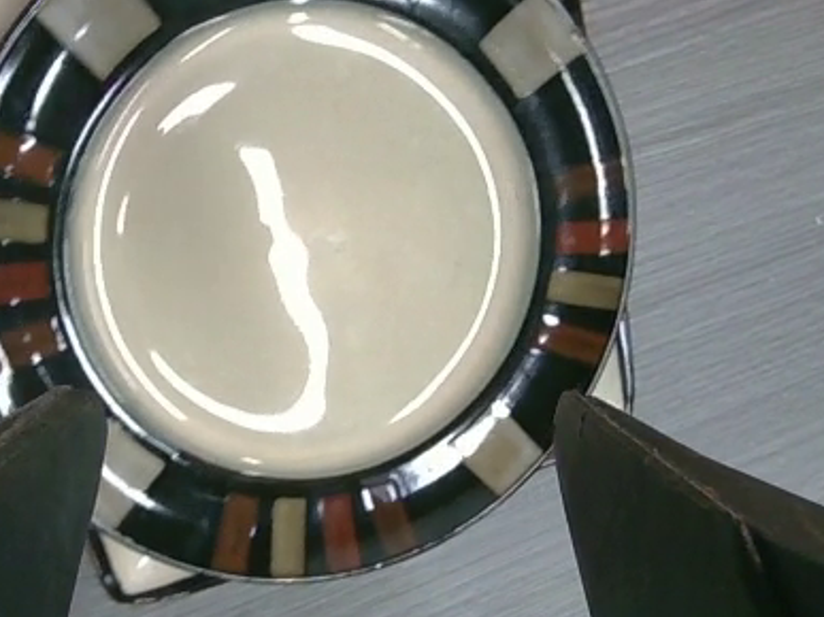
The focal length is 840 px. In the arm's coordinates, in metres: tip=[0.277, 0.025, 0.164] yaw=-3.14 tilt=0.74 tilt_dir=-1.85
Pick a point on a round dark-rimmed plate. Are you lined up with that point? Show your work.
Round dark-rimmed plate: pixel (303, 79)
Spot straight below the gripper: (227, 292)
Gap right in the image ≈ 0.025 m
Gap up in the image ≈ 0.068 m
Image right, in the arm's axes = (cos(yaw), sin(yaw)) = (cos(-3.14), sin(-3.14)) = (-1.000, -0.002)
Image up, in the arm's axes = (-sin(yaw), cos(yaw)) = (0.002, -1.000)
Move = gap right × image right + gap up × image up = 0.025 × (-1.000, -0.002) + 0.068 × (0.002, -1.000) = (-0.025, -0.068) m
Target = tip + move = (0.277, 0.025) + (-0.025, -0.068) = (0.252, -0.043) m
Distance to move = √((-0.025)² + (-0.068)²) = 0.072 m
Lined up (within 0.02 m)? 0.072 ≥ 0.02, so no
